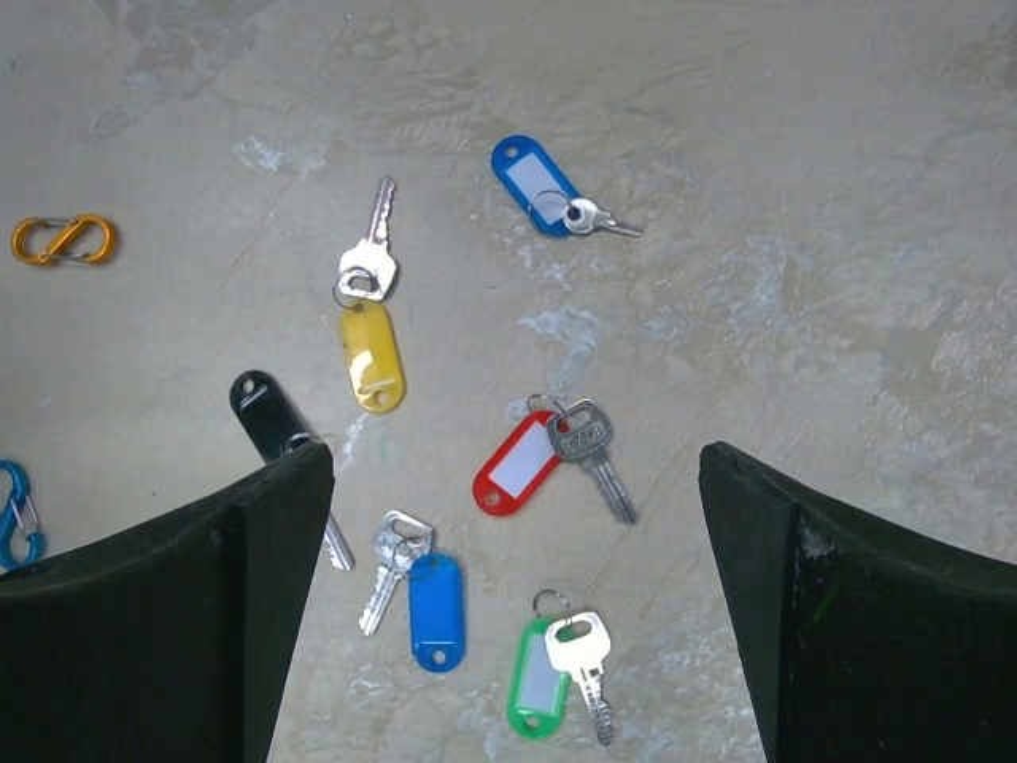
After rotating the image 360 degrees, is the yellow-tag key located at [366, 326] on the right or left of the red-tagged key located at [520, 464]?
Left
If paint floods the photo upward from the bottom, does the red-tagged key located at [520, 464] stay clear of it longer than the blue-tag key located at [436, 579]?
Yes
Which should a helper touch first if told to work through the objects from left to right in this photo, the yellow-tag key located at [366, 326] or the red-tagged key located at [520, 464]?
The yellow-tag key
Suppose the picture is drawn on a screen starting at its top row. Which shows up first, the red-tagged key located at [520, 464] or the yellow-tag key located at [366, 326]?
The yellow-tag key
